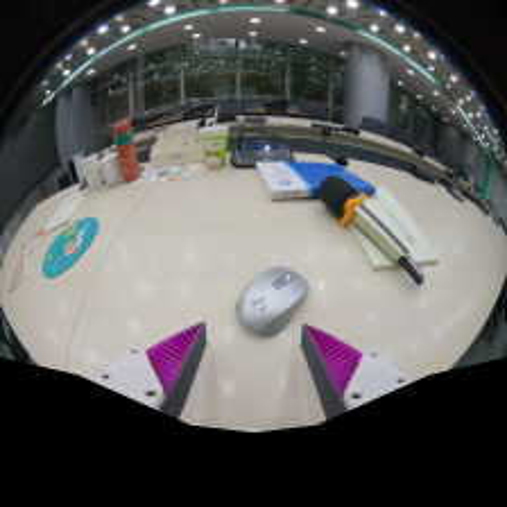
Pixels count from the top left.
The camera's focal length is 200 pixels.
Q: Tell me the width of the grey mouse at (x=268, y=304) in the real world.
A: 6 centimetres
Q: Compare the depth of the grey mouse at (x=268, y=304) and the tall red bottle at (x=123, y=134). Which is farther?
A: The tall red bottle
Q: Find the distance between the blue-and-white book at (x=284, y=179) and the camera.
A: 45 centimetres
